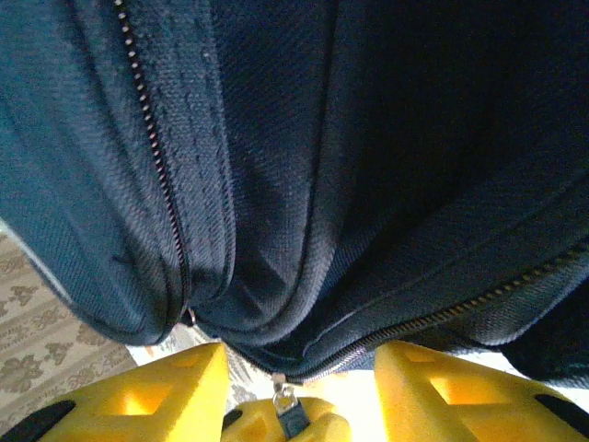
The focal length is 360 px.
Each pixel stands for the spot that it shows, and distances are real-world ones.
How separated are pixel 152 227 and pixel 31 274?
857 mm

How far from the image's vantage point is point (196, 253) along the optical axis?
0.275ft

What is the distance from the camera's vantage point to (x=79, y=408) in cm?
6.1

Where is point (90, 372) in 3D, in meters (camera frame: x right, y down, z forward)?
(-0.401, 0.294, 0.690)

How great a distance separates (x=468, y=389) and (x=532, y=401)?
0.01 m

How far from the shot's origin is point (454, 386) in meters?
0.07

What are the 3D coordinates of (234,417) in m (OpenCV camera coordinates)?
(-0.026, 0.081, 0.146)

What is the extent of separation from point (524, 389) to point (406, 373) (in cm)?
2.1

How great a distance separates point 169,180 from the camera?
7.0cm

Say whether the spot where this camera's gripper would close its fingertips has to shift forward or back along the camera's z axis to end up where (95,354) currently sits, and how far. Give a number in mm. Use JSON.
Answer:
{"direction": "forward", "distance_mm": 615}

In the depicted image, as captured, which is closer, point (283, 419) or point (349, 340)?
point (349, 340)

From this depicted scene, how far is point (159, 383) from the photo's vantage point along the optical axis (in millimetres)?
72

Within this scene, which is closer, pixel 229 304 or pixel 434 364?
pixel 434 364

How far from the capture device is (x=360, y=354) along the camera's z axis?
0.319ft

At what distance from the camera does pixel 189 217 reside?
0.253ft

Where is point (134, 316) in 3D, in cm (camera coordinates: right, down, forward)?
(-4.1, 2.4, 9.0)

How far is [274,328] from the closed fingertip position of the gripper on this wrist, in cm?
1.0

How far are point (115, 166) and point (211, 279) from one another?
3.7 centimetres

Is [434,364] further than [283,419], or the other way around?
[283,419]

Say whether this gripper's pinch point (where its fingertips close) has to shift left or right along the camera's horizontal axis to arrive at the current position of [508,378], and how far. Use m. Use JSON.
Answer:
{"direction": "right", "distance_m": 0.039}

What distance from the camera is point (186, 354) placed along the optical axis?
0.271ft

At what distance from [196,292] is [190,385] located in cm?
2.9

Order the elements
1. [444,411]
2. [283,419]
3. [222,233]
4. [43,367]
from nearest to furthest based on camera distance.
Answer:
1. [444,411]
2. [222,233]
3. [283,419]
4. [43,367]

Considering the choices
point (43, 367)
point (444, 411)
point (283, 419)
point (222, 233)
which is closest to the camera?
point (444, 411)

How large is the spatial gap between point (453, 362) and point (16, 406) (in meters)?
0.81

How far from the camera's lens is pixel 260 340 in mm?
102

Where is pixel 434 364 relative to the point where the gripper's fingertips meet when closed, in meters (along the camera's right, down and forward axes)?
(0.028, -0.005, -0.018)
